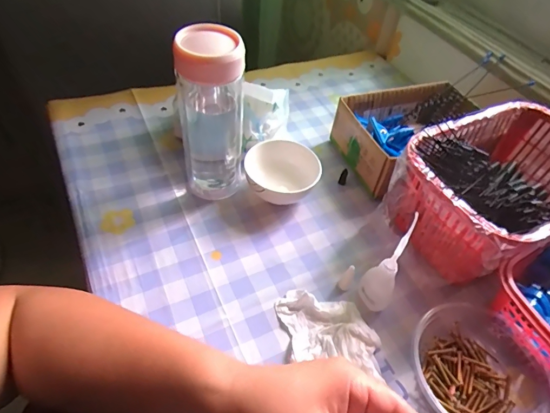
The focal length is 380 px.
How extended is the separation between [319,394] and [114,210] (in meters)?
0.310

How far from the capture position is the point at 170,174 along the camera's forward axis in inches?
19.14

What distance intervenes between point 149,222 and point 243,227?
0.106 meters

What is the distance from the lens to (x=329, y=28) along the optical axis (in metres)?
0.851

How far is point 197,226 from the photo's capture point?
436 millimetres

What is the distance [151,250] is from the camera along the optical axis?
0.410m

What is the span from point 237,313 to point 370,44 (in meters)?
0.610

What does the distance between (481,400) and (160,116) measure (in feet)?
1.695

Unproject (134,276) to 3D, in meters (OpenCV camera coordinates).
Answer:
(-0.142, 0.071, 0.388)

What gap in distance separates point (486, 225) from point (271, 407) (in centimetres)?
23.2

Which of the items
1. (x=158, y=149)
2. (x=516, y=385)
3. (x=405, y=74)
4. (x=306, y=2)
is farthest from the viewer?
(x=306, y=2)

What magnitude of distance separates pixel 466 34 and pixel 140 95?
514 mm

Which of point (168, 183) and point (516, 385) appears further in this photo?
point (168, 183)

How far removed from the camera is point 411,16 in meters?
0.655

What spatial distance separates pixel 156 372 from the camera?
26.1cm

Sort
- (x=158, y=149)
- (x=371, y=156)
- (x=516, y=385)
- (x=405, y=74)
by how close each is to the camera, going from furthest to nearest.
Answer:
(x=405, y=74)
(x=158, y=149)
(x=371, y=156)
(x=516, y=385)

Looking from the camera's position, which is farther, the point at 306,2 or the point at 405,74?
the point at 306,2

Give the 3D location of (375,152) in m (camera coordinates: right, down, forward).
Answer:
(0.120, -0.065, 0.453)

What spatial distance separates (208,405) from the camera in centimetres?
24.2

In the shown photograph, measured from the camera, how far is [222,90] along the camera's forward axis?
39.6cm

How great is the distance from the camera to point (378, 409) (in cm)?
24.5

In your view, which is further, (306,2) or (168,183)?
(306,2)

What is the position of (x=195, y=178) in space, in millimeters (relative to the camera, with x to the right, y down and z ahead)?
(-99, -35, 476)
